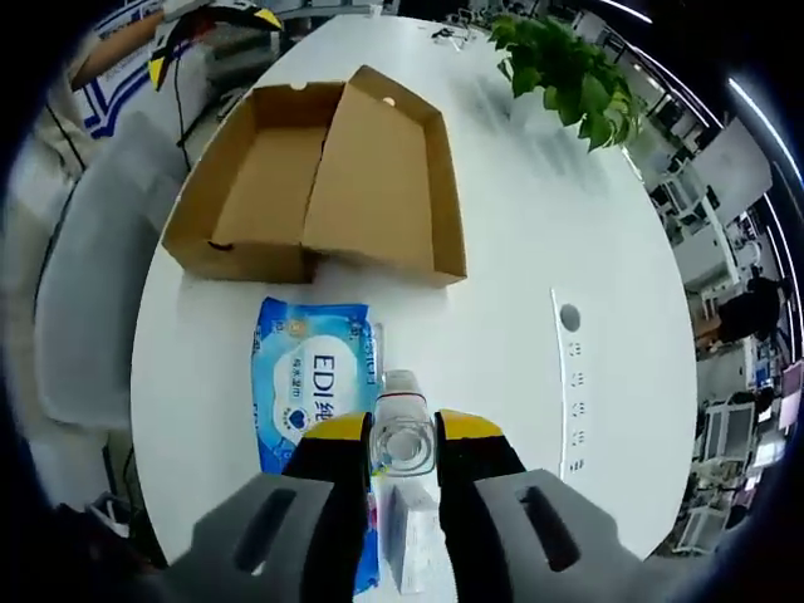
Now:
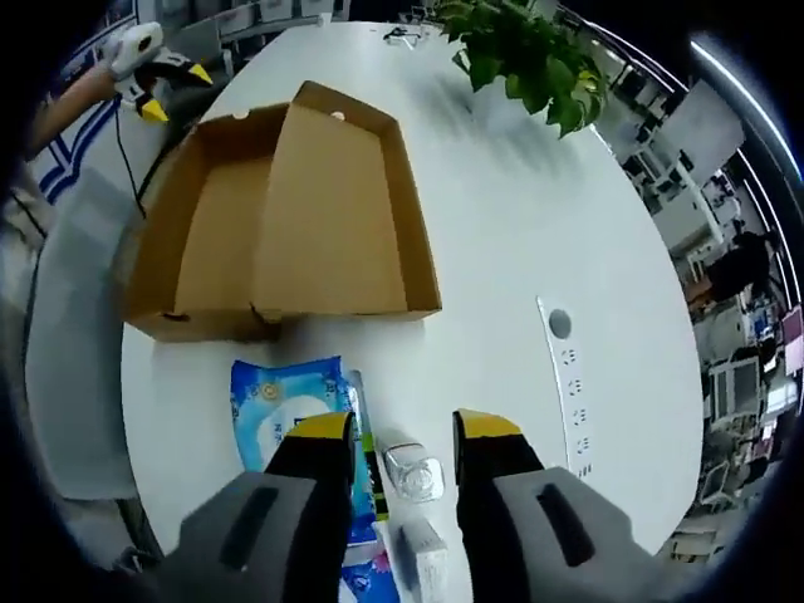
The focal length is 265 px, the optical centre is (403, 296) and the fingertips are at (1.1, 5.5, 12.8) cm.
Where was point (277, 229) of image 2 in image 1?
[329, 185]
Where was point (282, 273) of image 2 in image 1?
[331, 219]
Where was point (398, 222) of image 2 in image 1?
[434, 199]
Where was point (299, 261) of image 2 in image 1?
[347, 213]
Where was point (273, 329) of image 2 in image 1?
[309, 273]
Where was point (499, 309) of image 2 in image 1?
[516, 292]
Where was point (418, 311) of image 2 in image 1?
[444, 274]
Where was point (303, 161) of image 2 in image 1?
[356, 134]
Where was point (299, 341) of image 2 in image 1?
[331, 288]
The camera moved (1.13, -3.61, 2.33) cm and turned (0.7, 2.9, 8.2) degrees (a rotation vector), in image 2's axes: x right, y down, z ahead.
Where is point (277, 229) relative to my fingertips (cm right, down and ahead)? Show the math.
In image 1: (329, 185)
Lens distortion: too large to triangulate
Depth by eye ≈ 20.0 cm
Right of the camera ≈ -10.6 cm
Down from the camera ≈ -5.7 cm
Offset = (right, down, depth) − fingertips = (-10.6, -5.7, 20.0) − (1.1, 5.5, 12.8) = (-11.7, -11.2, 7.2) cm
Would the fingertips close on that exact spot? no
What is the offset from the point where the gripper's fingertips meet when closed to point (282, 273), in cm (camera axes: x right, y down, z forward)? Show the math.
In image 1: (331, 219)
Lens distortion: too large to triangulate
Depth by eye ≈ 19.1 cm
Right of the camera ≈ -9.4 cm
Down from the camera ≈ -1.8 cm
Offset = (right, down, depth) − fingertips = (-9.4, -1.8, 19.1) − (1.1, 5.5, 12.8) = (-10.5, -7.3, 6.3) cm
Would the fingertips close on that exact spot? no
